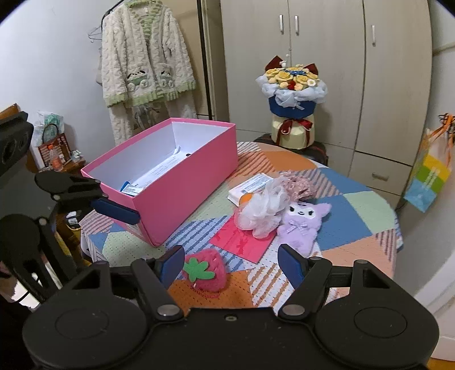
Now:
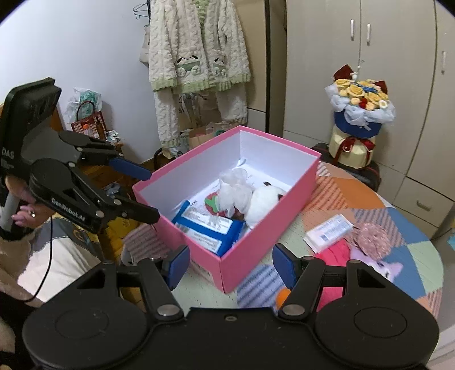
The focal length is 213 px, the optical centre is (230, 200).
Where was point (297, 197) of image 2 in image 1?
[212, 159]
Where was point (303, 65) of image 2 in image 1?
[240, 65]
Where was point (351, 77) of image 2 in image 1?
[281, 66]
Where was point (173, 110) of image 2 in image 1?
[126, 123]
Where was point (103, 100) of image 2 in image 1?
[65, 123]
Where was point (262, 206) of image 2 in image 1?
hidden
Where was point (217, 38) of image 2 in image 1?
[162, 52]
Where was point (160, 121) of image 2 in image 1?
[116, 135]
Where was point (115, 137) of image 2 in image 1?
[78, 155]
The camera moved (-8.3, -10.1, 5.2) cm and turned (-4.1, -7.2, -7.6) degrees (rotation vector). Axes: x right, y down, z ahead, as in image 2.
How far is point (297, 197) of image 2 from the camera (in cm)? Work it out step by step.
In image 1: (212, 159)
Lens distortion: small
Without the rotation = (212, 159) rotated by (4.1, 7.2, 7.6) degrees = (245, 143)
Parallax in y = 143 - 197 = -54 px
Pixels from centre = 143 - 200 = -57 px
Depth = (focal length × move down - pixels from centre × move ahead) / parallax = (213 × (-10.1) - (-57) × 5.2) / (-54) = (-2151.3 - (-296.4)) / (-54) = -1854.9 / (-54) = 34.4 cm
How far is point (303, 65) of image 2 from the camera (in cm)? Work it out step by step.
In image 1: (240, 65)
Lens distortion: too large to triangulate
Depth by eye ≈ 80.0 cm
